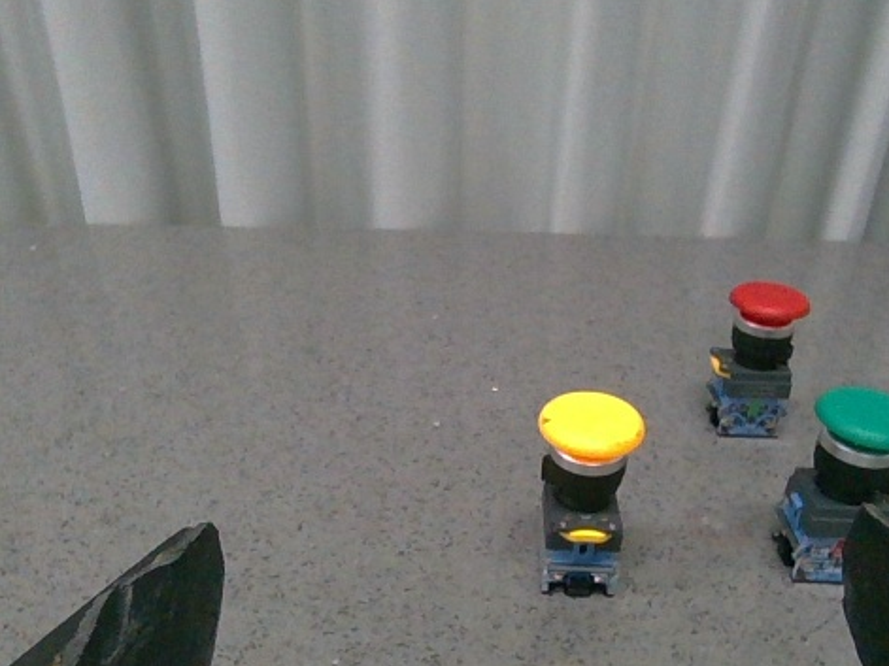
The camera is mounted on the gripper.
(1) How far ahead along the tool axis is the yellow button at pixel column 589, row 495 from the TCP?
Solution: 140 millimetres.
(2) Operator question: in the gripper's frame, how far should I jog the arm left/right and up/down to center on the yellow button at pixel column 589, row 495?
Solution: Right 42 millimetres and down 103 millimetres.
